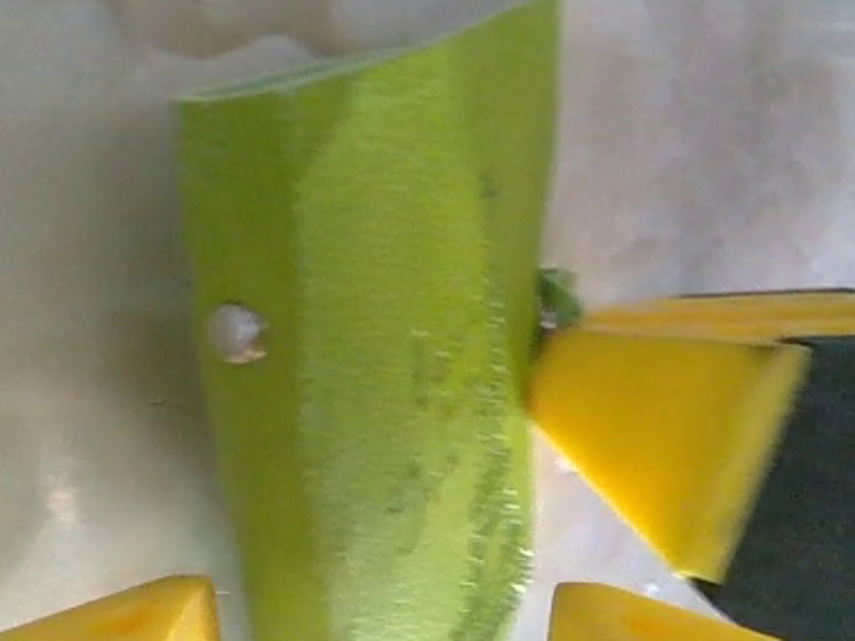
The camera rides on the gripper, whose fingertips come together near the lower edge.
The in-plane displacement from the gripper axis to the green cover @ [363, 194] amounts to 2 millimeters left and 41 millimeters up.
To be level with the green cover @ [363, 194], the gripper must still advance 19 millimeters.
